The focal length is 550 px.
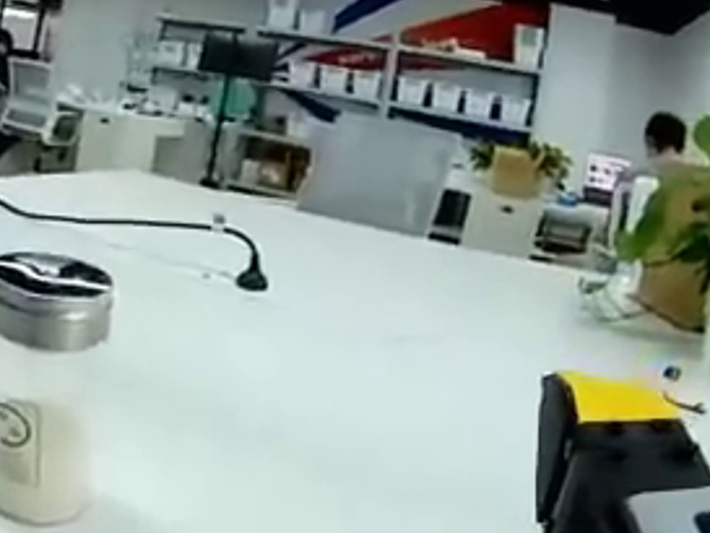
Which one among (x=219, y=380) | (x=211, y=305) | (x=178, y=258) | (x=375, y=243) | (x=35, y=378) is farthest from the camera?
(x=375, y=243)

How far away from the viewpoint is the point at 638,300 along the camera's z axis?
3.038 feet

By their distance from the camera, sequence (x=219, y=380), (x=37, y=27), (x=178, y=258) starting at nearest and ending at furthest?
1. (x=219, y=380)
2. (x=178, y=258)
3. (x=37, y=27)

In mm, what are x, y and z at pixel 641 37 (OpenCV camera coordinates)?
(2938, -2005, 4565)

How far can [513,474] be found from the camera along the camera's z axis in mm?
349

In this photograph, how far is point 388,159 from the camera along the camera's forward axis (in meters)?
1.63

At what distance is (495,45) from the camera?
478.9 centimetres

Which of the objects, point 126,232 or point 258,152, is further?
point 258,152

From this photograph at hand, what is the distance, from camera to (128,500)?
0.24 metres

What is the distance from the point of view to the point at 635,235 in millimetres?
683

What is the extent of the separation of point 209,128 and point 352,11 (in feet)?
6.07

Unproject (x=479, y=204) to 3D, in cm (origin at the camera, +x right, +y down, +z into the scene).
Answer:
(68.7, -31.7, 295.3)

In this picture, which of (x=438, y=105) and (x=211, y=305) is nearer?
(x=211, y=305)

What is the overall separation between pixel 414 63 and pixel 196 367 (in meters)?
4.97

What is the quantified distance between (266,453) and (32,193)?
677 mm

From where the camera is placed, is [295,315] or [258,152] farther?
[258,152]

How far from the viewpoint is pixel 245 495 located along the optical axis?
279mm

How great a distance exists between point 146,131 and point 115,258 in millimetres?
3259

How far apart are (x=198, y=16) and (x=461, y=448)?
208.49 inches

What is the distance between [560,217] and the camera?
9.531 ft

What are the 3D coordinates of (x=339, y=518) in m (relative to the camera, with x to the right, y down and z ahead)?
(-0.002, 0.139, 0.279)

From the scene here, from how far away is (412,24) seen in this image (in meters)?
4.84

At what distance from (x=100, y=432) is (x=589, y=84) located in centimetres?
531.4
